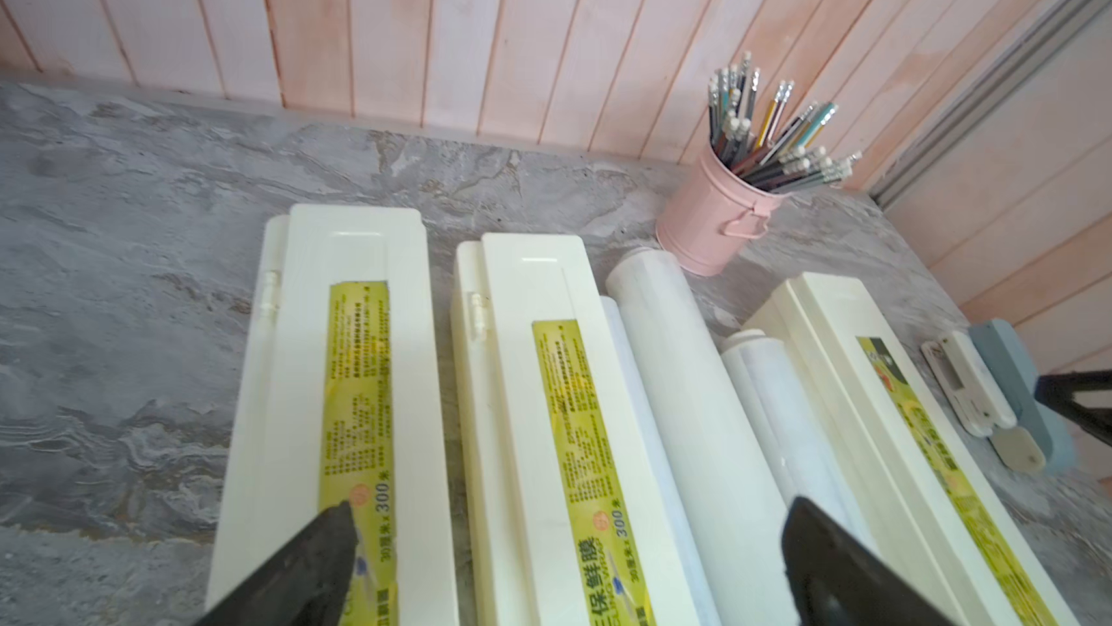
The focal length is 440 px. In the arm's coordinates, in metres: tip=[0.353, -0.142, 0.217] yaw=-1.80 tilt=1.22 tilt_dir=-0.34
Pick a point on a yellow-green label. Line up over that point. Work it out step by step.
Yellow-green label: at (619, 606)
Where the gripper would land: (456, 622)
Gap right in the image ~ 0.060 m
Gap up in the image ~ -0.001 m
Image right, in the arm's axes = (cos(yaw), sin(yaw)) = (cos(-1.80), sin(-1.80)) = (-0.227, -0.974)
Image up, in the arm's axes = (-sin(yaw), cos(yaw)) = (0.974, -0.227)
Move = gap right * image right + gap up * image up = 0.060 * (-0.227, -0.974) + (-0.001) * (0.974, -0.227) = (-0.015, -0.058) m
New position = tip + move = (0.353, -0.142) + (-0.015, -0.058) = (0.338, -0.200) m
Length of the move = sqrt((-0.015)**2 + (-0.058)**2) = 0.060 m
Lined up already (within 0.02 m)? 0.060 >= 0.02, so no
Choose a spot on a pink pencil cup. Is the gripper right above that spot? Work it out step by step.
Pink pencil cup: at (714, 215)
Where the gripper would land: (456, 622)
Gap right in the image ~ 0.188 m
Gap up in the image ~ 0.290 m
Image right, in the arm's axes = (cos(yaw), sin(yaw)) = (cos(-1.80), sin(-1.80)) = (-0.227, -0.974)
Image up, in the arm's axes = (-sin(yaw), cos(yaw)) = (0.974, -0.227)
Move = gap right * image right + gap up * image up = 0.188 * (-0.227, -0.974) + 0.290 * (0.974, -0.227) = (0.240, -0.249) m
New position = tip + move = (0.353, -0.142) + (0.240, -0.249) = (0.593, -0.391) m
Length of the move = sqrt(0.240**2 + (-0.249)**2) = 0.346 m
Lined up (within 0.02 m)? 0.346 >= 0.02, so no
